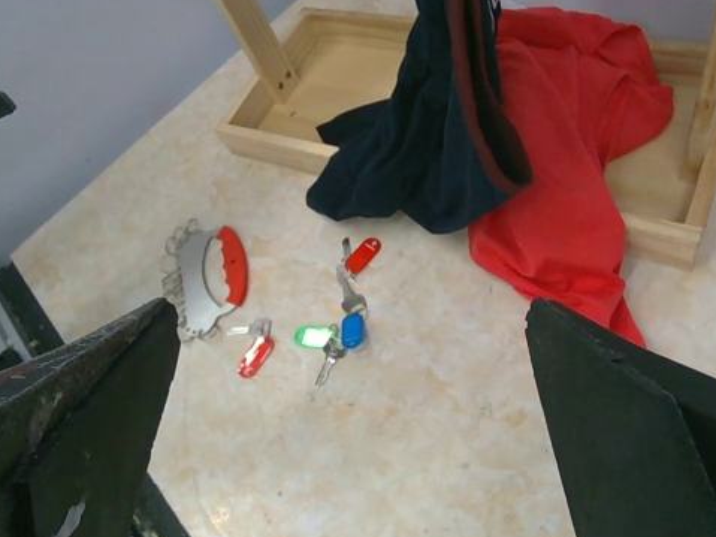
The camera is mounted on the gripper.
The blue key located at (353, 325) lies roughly 0.45 meters from the fingertips.
